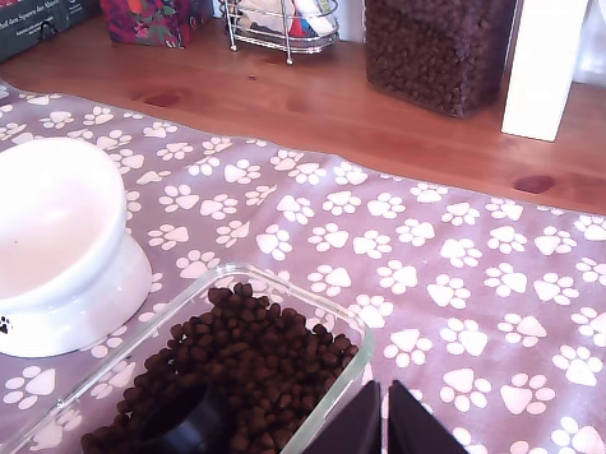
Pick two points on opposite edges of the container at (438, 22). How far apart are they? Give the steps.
Actual size ≈ 14.8 cm
Edge pixels: (366, 42), (508, 42)
Size in the image = 508 - 366 = 142 px
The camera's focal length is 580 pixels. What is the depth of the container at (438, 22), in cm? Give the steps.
Depth = focal length · actual size / size in the image = 580 · 14.8 / 142 = 60.5 cm
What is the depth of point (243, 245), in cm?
45.8
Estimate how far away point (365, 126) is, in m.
0.600
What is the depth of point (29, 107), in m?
0.612
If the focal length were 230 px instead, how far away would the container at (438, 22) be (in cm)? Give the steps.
Depth = focal length · actual size / size in the image = 230 · 14.8 / 142 = 24.0 cm
